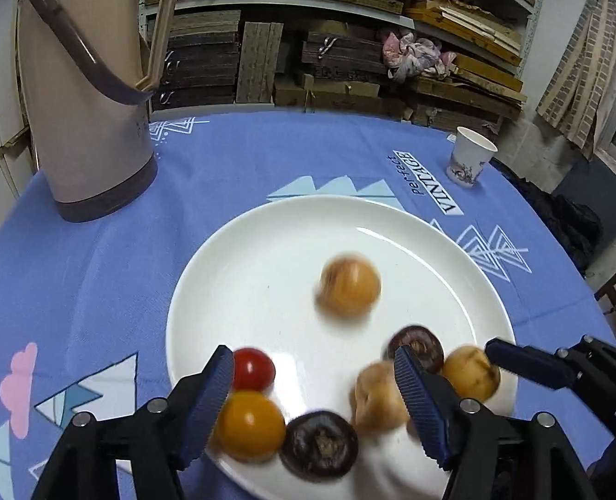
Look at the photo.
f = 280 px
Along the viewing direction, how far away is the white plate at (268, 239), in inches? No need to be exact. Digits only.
9
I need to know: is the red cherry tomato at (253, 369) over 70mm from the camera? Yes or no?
yes
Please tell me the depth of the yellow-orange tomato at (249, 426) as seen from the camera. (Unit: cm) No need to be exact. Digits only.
11
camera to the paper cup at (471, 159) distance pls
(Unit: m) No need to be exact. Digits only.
0.38
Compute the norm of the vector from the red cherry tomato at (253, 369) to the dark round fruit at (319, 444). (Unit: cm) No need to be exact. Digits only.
6
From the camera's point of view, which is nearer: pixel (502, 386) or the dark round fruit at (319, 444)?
dark round fruit at (319, 444)
